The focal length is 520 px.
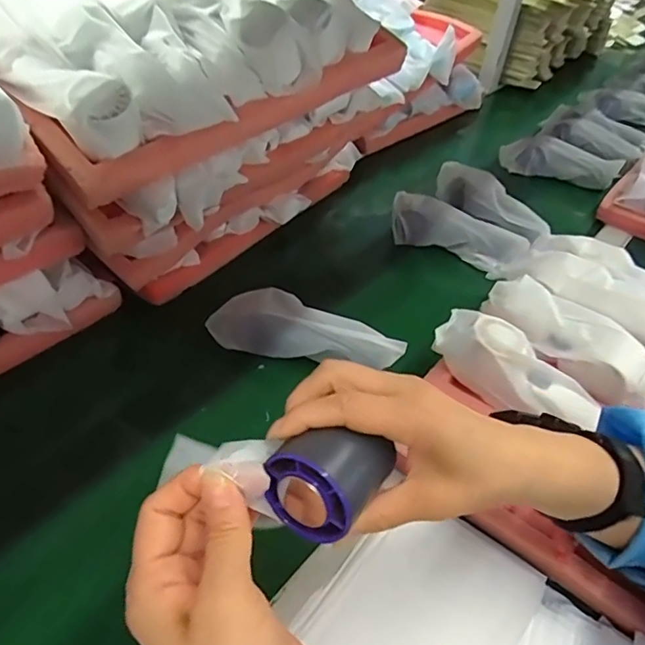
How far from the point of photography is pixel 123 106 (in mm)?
451

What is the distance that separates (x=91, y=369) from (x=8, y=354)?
0.607 feet

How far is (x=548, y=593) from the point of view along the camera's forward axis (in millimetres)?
390

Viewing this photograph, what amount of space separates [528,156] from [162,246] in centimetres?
67.2

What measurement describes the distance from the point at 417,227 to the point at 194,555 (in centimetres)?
58.2

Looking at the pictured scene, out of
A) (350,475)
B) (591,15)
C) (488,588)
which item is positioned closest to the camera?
(350,475)

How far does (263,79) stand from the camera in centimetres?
54.0

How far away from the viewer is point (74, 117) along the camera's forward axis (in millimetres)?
431

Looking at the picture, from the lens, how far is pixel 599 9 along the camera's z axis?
1.42 m

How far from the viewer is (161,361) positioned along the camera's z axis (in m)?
0.75

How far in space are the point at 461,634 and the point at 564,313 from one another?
1.054ft

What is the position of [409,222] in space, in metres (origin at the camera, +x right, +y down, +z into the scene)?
(0.120, -0.138, 0.732)

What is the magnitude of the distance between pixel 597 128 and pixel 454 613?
955mm

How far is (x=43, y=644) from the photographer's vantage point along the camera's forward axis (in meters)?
0.43

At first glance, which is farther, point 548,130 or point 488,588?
point 548,130

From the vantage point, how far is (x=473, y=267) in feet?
2.40

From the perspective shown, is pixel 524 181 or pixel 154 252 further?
pixel 524 181

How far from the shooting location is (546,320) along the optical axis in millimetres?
537

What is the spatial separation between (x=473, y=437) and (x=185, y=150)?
379mm

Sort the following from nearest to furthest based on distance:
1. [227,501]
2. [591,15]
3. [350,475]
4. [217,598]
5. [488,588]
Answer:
[217,598]
[227,501]
[350,475]
[488,588]
[591,15]

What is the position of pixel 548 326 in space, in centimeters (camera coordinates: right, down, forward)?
(22.8, 0.4, 53.6)

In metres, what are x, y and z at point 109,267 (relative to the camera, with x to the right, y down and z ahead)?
(-0.239, -0.061, 0.580)

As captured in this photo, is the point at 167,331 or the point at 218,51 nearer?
the point at 218,51
